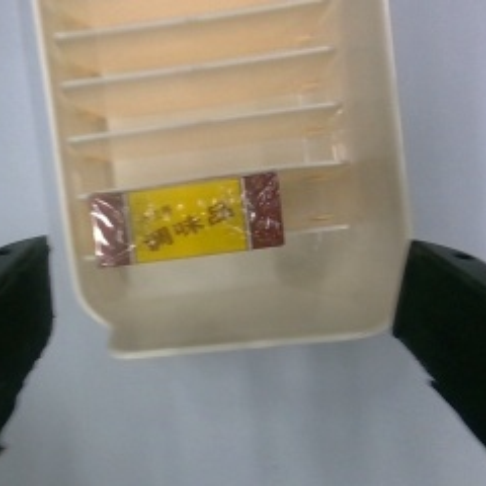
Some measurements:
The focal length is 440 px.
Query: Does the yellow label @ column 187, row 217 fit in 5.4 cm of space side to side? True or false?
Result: true
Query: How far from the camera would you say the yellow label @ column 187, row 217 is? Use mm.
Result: about 134 mm
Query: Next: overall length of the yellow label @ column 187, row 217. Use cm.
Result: about 3.4 cm
